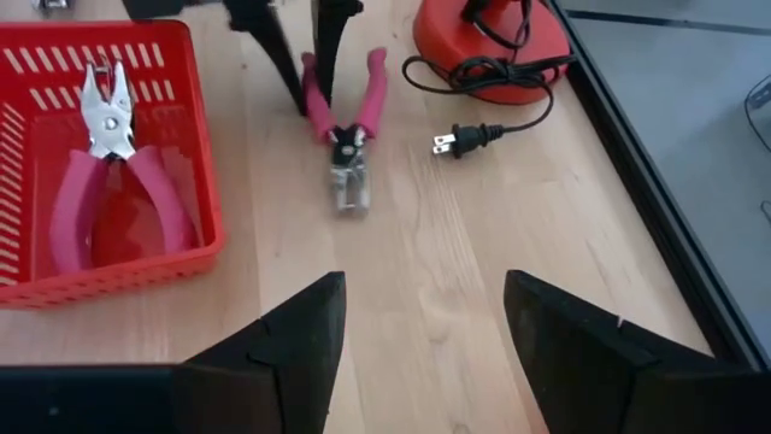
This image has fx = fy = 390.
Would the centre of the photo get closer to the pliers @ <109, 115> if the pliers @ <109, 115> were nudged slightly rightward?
yes
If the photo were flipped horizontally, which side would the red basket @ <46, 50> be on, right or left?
right
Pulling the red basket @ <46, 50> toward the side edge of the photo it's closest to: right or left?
left
